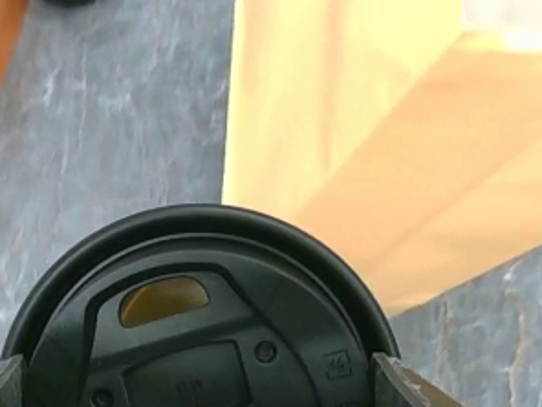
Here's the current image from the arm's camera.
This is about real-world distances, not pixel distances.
The estimated distance from pixel [370, 325] to pixel [103, 70] is 0.48 meters.
From the camera's viewpoint, the closer of pixel [370, 325] and pixel [130, 180] is pixel [370, 325].
The image puts pixel [218, 92] at a depth of 0.55 meters.
Pixel [92, 76] and pixel [458, 175] differ in depth, and the closer of them is pixel [458, 175].
The segment joining pixel [458, 175] and pixel [92, 76] has a length of 0.40 meters.
